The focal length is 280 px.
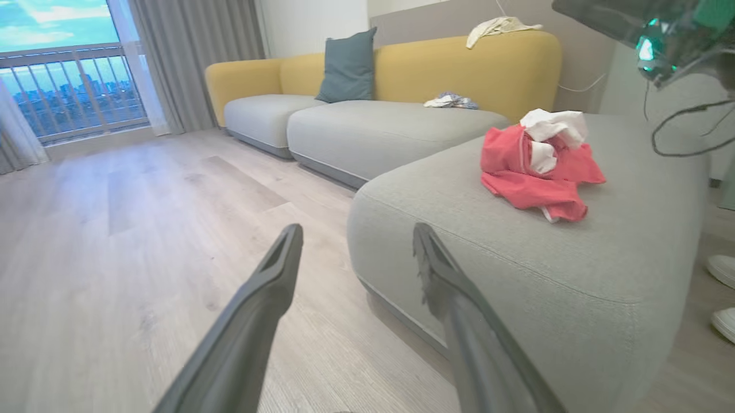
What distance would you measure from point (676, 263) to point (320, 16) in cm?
297.6

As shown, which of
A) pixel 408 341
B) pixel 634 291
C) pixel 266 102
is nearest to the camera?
pixel 634 291

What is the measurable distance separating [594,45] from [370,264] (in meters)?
1.421

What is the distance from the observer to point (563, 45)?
1290 mm

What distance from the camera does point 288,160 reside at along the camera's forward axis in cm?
199.9

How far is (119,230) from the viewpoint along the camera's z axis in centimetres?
123.3

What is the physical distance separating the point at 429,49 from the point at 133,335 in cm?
171.5

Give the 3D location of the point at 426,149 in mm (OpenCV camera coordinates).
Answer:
(210, -169, 988)

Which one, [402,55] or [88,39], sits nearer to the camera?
[402,55]

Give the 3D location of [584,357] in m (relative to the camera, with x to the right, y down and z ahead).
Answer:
(0.261, 0.192, 0.325)

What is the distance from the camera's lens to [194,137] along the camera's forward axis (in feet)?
9.676

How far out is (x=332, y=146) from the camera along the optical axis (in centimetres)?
142.7

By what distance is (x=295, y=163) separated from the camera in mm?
1920

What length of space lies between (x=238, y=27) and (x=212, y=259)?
11.308ft

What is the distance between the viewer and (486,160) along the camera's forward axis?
510mm

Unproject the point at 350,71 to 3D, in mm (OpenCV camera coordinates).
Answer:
(-101, -828, 1846)

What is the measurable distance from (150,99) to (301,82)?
190.6 centimetres

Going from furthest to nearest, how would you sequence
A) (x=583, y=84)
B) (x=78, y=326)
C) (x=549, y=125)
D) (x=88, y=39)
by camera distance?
(x=88, y=39)
(x=583, y=84)
(x=78, y=326)
(x=549, y=125)

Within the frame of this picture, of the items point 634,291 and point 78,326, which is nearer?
point 634,291

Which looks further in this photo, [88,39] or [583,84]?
[88,39]

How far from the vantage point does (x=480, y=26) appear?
4.522 feet

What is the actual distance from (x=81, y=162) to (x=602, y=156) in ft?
11.748

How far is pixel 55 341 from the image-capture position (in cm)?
70.4
